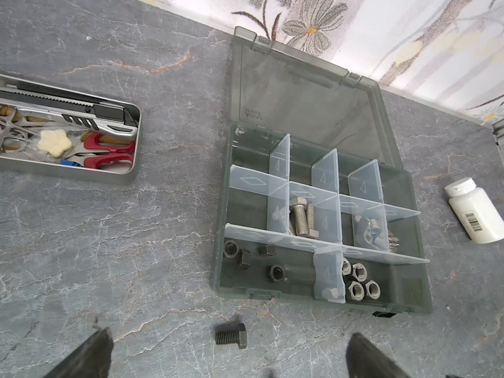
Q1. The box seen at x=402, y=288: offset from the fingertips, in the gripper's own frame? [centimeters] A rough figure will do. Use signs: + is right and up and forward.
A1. (25, -16, 19)

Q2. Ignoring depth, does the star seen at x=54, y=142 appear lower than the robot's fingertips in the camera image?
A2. No.

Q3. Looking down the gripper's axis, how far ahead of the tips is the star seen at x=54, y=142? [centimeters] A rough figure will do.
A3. 19

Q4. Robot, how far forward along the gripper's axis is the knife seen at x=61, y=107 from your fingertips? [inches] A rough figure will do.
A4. 8

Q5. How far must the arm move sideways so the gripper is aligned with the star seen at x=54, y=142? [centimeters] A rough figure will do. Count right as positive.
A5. -18

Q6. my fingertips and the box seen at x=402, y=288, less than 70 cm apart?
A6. Yes.

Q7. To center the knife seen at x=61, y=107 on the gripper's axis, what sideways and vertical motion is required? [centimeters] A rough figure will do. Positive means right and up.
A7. (-18, 6)

